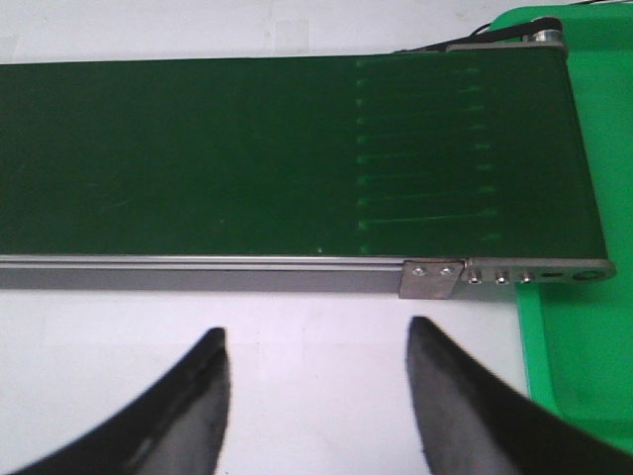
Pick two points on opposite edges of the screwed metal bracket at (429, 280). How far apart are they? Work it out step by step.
True size: about 3.4 cm
Edge pixels: (401, 280), (458, 280)
Size in the image = 458 - 401 = 57 px
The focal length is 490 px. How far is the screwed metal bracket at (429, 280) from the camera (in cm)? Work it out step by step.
Depth = focal length * true size / size in the image = 490 * 3.4 / 57 = 29.2 cm
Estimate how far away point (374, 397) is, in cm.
31.7
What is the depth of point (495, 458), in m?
0.066
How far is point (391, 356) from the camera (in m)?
0.326
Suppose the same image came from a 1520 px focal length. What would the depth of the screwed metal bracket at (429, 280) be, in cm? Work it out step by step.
Depth = focal length * true size / size in the image = 1520 * 3.4 / 57 = 90.7 cm
